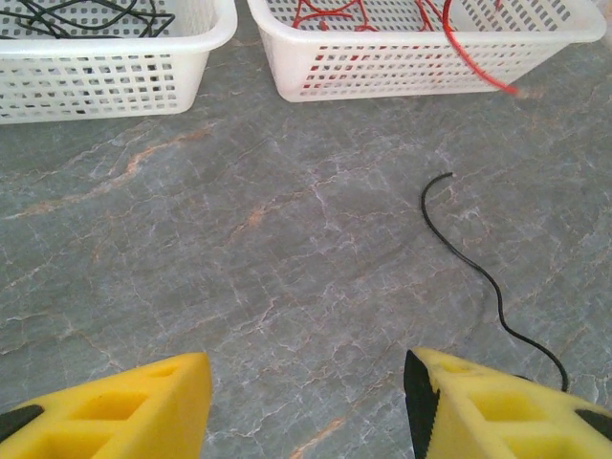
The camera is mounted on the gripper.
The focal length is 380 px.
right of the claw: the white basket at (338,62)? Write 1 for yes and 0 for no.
1
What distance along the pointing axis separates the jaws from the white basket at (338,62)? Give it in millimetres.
277 mm.
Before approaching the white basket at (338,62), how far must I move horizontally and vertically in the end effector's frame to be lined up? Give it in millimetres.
Right by 26 mm and up by 62 mm.
